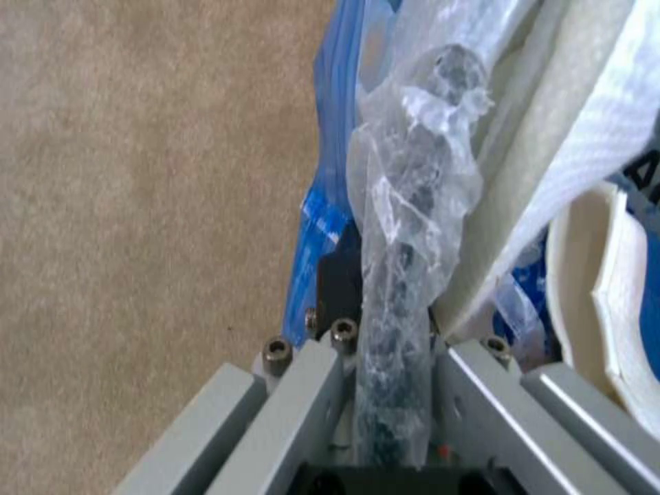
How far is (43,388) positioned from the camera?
38.1 centimetres

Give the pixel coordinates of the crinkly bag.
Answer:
[405,227]

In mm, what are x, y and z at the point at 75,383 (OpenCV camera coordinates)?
(-294, 116, 386)

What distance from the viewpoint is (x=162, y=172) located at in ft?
1.501

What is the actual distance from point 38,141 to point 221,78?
0.827 ft

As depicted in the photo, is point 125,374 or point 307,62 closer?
point 125,374

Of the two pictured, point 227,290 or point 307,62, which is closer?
point 227,290

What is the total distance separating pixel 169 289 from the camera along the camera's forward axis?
16.57 inches

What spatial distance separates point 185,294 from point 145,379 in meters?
0.086

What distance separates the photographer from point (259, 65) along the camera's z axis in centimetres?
51.7

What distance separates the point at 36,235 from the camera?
42.2 cm

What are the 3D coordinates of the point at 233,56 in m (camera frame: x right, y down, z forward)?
(-0.147, -0.224, 0.515)

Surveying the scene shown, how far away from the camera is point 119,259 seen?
424 mm

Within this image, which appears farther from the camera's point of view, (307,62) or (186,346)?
(307,62)

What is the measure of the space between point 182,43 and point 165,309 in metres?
0.310

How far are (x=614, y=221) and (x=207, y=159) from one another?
0.448 m

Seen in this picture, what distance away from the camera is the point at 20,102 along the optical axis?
46.3cm

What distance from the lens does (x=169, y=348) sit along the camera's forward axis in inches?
15.93
